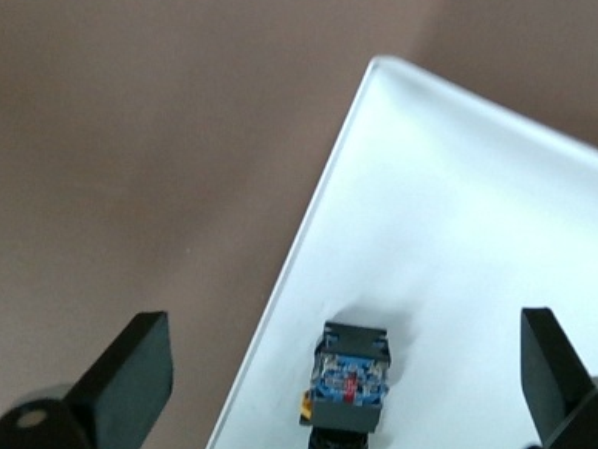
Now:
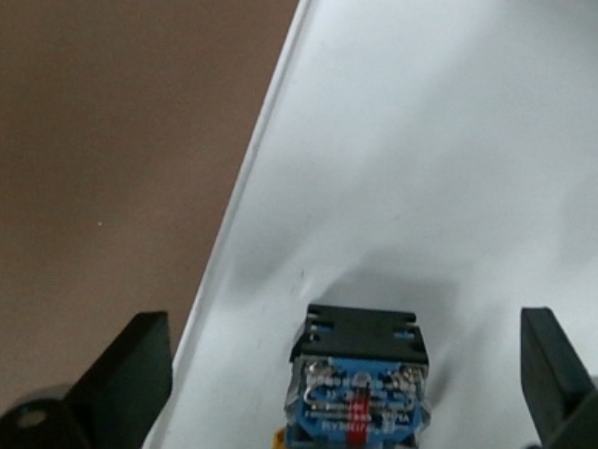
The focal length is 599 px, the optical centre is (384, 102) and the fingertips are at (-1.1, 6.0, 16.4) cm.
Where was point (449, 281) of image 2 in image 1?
[407, 312]
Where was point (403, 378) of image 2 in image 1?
[375, 368]
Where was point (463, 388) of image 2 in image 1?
[412, 373]
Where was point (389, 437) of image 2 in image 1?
[366, 399]
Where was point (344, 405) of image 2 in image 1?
[343, 380]
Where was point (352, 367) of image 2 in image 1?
[348, 361]
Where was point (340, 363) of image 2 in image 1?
[342, 358]
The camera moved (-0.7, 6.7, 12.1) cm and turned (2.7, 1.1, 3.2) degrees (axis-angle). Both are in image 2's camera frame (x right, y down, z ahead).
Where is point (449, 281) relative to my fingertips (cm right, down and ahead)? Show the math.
Same point in image 1: (407, 312)
Lens distortion: small
Without the rotation = (407, 312) rotated by (-2.7, -1.1, -3.2) degrees = (408, 343)
Shift in y = 343 - 281 = 62 px
Pixels from centre = 343 - 102 = 241 px
Depth = (focal length * move down - pixels from centre * move ahead) / shift = (599 * 6.7 - 241 * 12.1) / 62 = (4013.3 - 2916.1) / 62 = 1097.2 / 62 = 17.7 cm
Right of the camera = (x - centre x) * depth / focal length = (449 - 384) * 17.7 / 599 = 1.9 cm
Down from the camera = (y - centre y) * depth / focal length = (281 - 102) * 17.7 / 599 = 5.3 cm
Offset = (right, down, depth) - fingertips = (1.9, 5.3, 17.7) - (-1.1, 6.0, 16.4) = (3.0, -0.7, 1.3) cm
Between the fingers? maybe
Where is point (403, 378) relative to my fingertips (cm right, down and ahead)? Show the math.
Same point in image 1: (375, 368)
Lens distortion: small
Without the rotation = (375, 368) rotated by (-2.7, -1.1, -3.2) degrees = (379, 403)
Shift in y = 403 - 378 = 25 px
Pixels from centre = 403 - 102 = 301 px
Depth = (focal length * move down - pixels from centre * move ahead) / shift = (599 * 6.7 - 301 * 12.1) / 25 = (4013.3 - 3642.1) / 25 = 371.2 / 25 = 14.8 cm
Right of the camera = (x - centre x) * depth / focal length = (403 - 384) * 14.8 / 599 = 0.5 cm
Down from the camera = (y - centre y) * depth / focal length = (378 - 102) * 14.8 / 599 = 6.8 cm
Offset = (right, down, depth) - fingertips = (0.5, 6.8, 14.8) - (-1.1, 6.0, 16.4) = (1.6, 0.8, -1.6) cm
Between the fingers? yes
